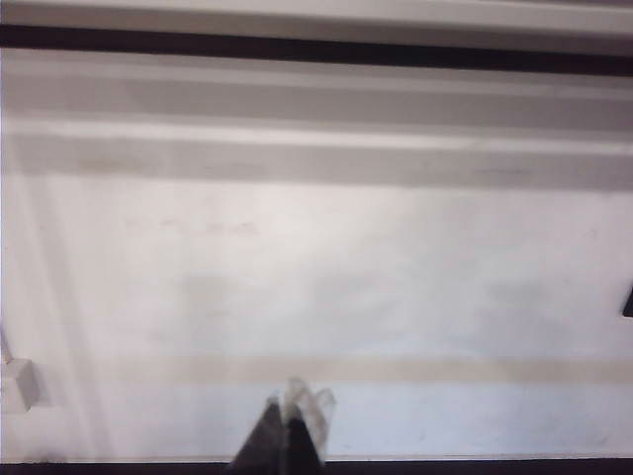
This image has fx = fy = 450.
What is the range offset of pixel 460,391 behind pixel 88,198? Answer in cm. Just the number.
17.0
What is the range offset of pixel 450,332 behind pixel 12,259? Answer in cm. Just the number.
7.8
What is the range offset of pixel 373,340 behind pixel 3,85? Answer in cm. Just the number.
18.9
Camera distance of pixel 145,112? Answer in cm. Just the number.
43.3
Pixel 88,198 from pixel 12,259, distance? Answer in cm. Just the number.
12.8
